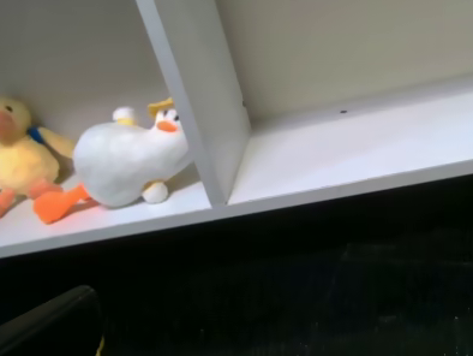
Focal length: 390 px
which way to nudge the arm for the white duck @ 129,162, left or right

left

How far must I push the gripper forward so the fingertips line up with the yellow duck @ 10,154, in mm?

around 300 mm

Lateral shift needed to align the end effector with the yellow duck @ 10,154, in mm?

left by 304 mm

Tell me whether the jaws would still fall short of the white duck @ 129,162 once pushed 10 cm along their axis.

yes

